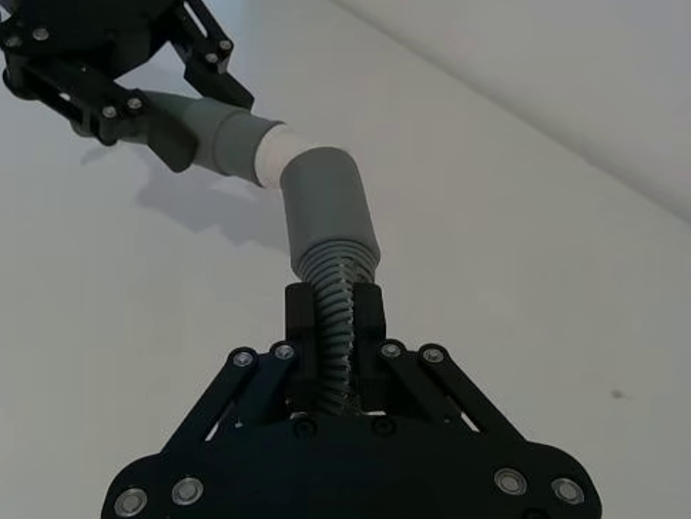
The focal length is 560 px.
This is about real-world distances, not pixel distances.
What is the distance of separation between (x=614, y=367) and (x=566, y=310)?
0.129ft

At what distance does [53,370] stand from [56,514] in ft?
0.241

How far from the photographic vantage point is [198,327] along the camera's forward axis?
0.294 m

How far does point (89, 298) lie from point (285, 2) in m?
0.452

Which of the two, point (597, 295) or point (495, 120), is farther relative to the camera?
point (495, 120)

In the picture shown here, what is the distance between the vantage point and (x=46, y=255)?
1.065 feet

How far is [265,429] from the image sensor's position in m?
0.117

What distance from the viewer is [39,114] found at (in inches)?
16.75

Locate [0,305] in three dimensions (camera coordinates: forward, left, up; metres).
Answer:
(0.299, 0.192, -0.026)

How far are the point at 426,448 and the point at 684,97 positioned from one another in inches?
14.25

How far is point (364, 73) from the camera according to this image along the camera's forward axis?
1.641 feet

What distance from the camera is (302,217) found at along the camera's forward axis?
182 mm

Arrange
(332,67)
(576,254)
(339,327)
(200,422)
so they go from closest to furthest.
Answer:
1. (200,422)
2. (339,327)
3. (576,254)
4. (332,67)

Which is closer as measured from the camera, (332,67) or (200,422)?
(200,422)

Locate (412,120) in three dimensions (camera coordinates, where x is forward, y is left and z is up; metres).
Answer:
(0.447, -0.053, 0.111)

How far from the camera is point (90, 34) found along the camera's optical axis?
0.201 metres

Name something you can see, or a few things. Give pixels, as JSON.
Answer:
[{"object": "stub", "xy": [277, 154]}]

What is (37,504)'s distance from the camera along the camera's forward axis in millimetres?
230
